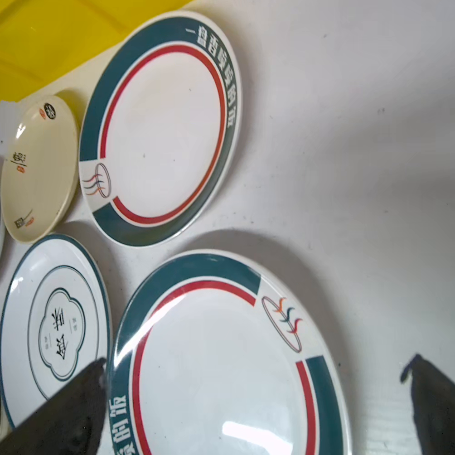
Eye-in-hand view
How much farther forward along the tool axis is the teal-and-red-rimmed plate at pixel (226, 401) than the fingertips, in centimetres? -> 6.3
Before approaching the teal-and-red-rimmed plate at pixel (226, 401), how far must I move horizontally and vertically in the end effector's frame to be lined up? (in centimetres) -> 2.0 to the left, 11.3 down
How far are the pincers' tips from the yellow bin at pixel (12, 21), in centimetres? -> 34.0
